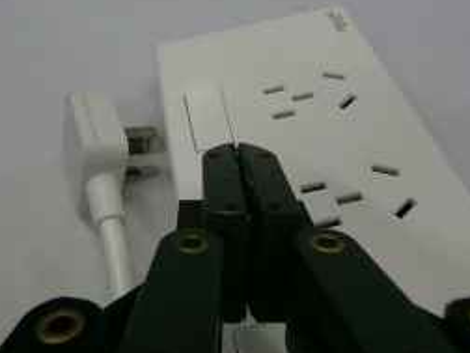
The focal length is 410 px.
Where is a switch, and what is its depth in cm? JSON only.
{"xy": [206, 118], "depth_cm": 14.7}
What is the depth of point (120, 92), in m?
0.20
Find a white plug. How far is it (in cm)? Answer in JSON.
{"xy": [94, 146], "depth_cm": 13.3}
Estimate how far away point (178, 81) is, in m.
0.16
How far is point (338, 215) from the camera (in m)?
0.12
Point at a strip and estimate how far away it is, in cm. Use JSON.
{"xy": [327, 114], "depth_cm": 14.1}
